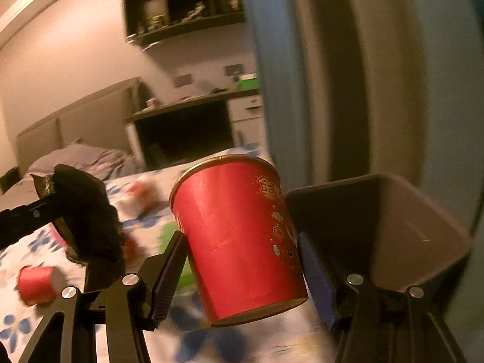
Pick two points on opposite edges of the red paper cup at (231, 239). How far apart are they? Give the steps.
Real span ≈ 5.3 cm
Edges: (192, 253), (290, 220)
Apparent span = √((290 − 192)² + (253 − 220)²) = 103 px
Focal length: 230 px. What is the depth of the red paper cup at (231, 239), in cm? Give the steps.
Distance from the camera = focal length × real span / apparent span = 230 × 5.3 / 103 = 11.8 cm
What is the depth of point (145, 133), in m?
1.528
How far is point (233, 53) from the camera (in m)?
1.712
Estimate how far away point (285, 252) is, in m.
0.099
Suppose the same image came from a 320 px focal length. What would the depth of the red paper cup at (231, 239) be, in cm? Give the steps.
Distance from the camera = focal length × real span / apparent span = 320 × 5.3 / 103 = 16.5 cm
